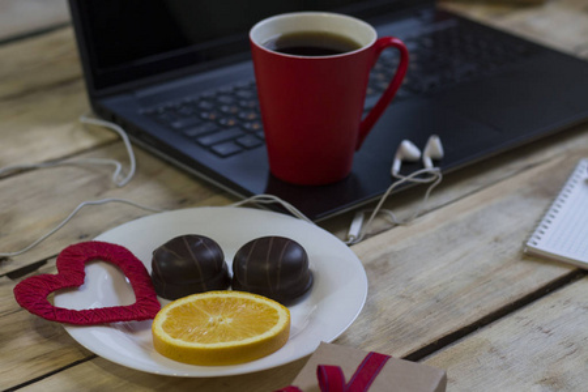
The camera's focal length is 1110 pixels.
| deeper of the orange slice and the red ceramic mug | red ceramic mug |
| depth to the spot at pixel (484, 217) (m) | 0.74 |
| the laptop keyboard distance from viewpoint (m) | 0.90 |
